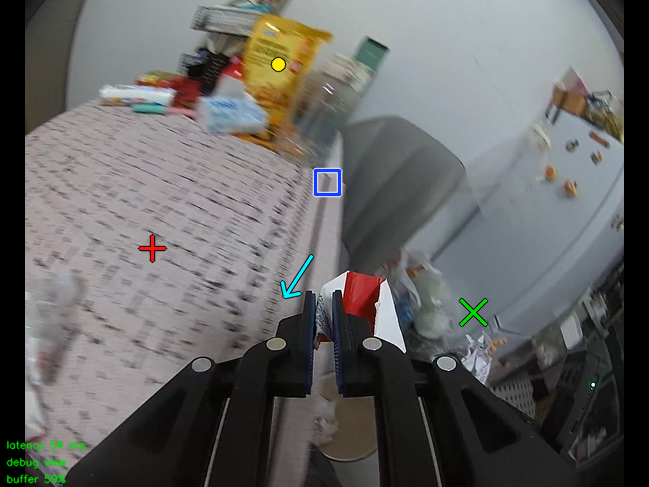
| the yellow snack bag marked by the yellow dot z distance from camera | 47.3 centimeters |
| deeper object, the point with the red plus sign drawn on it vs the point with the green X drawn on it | the point with the green X drawn on it |
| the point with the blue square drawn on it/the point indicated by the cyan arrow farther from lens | the point with the blue square drawn on it |
